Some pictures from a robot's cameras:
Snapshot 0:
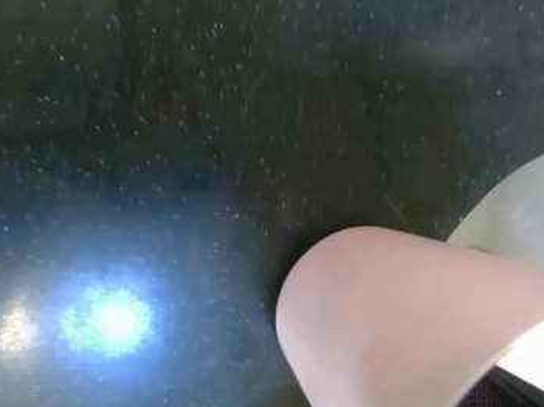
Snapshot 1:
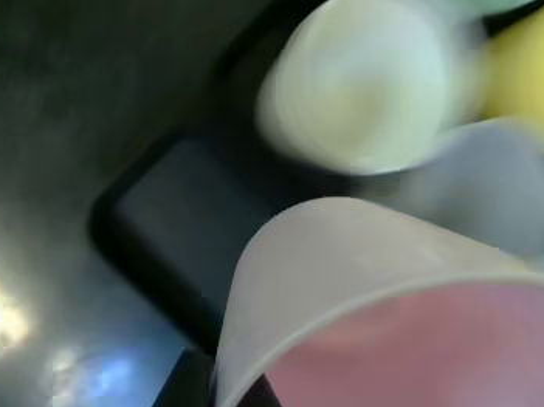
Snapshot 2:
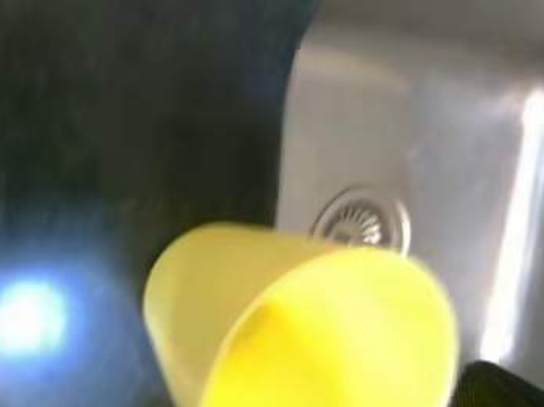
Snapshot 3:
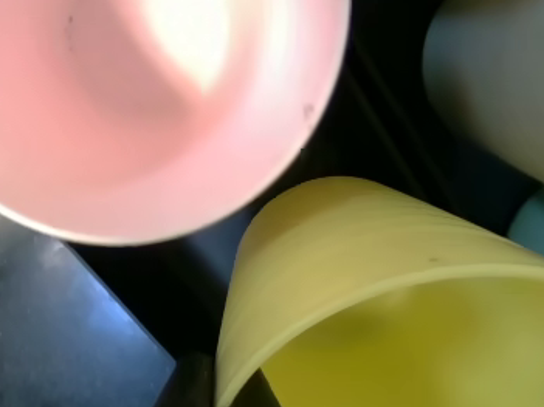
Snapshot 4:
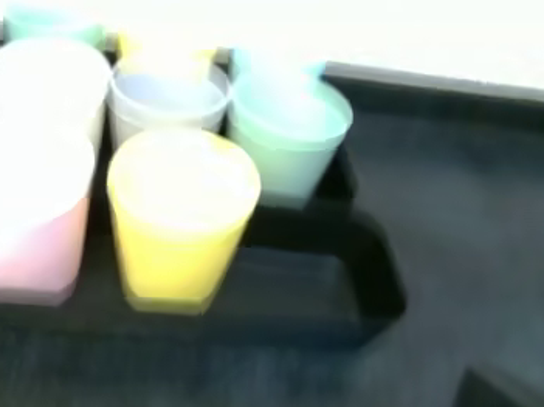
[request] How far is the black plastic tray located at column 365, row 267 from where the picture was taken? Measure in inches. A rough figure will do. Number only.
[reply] 13
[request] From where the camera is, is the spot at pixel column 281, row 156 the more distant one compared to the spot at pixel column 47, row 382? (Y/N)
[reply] Y
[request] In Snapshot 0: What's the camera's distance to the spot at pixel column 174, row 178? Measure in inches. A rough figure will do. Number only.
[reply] 6
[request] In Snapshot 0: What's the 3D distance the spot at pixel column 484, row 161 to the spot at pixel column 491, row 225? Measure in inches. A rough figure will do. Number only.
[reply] 1
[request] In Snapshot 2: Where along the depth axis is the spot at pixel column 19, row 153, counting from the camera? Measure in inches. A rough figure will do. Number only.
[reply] 6
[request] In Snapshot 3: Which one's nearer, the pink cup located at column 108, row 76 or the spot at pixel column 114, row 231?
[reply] spot at pixel column 114, row 231
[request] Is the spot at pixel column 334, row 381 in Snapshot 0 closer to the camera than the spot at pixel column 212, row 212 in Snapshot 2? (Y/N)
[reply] Y
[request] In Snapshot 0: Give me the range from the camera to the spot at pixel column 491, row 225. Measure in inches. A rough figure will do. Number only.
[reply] 8
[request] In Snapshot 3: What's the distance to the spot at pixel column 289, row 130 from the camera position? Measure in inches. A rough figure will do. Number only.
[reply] 4
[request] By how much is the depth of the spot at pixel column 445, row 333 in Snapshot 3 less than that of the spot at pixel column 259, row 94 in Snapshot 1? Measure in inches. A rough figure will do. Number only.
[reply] 6
